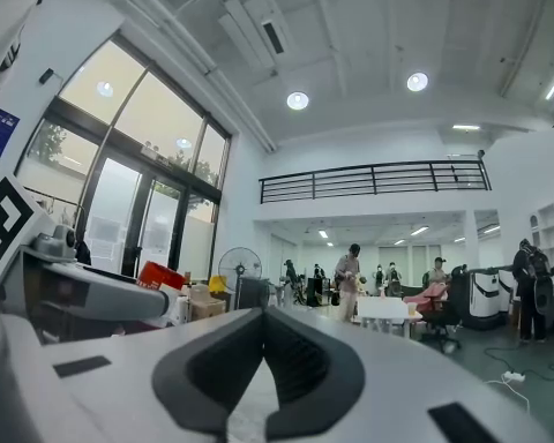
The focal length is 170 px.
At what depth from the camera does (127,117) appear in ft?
6.526

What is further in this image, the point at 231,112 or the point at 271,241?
the point at 271,241

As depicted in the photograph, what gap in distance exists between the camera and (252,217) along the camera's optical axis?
4897 mm

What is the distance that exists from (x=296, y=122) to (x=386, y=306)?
5.478 metres

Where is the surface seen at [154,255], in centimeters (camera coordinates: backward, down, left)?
(-249.2, 57.7, 204.6)

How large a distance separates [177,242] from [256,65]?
13.771ft

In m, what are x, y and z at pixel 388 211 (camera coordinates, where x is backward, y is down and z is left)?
(-3.629, -0.219, -2.530)

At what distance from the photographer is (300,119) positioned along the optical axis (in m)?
5.113

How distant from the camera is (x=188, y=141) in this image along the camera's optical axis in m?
3.245

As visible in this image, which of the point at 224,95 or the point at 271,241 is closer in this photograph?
the point at 224,95

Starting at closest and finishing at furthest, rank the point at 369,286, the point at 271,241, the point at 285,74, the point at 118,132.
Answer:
1. the point at 118,132
2. the point at 285,74
3. the point at 271,241
4. the point at 369,286

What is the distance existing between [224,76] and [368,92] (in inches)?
162.21

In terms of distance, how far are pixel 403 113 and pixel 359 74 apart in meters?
1.674

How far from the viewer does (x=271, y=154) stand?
18.195 feet

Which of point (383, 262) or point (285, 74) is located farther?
point (383, 262)

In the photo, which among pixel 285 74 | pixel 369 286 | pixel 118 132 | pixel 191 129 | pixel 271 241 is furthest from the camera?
pixel 369 286

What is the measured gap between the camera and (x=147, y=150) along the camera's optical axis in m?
2.284

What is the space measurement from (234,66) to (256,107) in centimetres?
149.9

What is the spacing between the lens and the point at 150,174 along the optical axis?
2.428m

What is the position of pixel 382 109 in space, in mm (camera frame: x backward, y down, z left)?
(-4228, -3293, -3158)

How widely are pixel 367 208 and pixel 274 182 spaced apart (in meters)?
2.684

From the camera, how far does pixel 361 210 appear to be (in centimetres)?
387.2

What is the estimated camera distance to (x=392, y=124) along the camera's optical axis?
404.0 centimetres
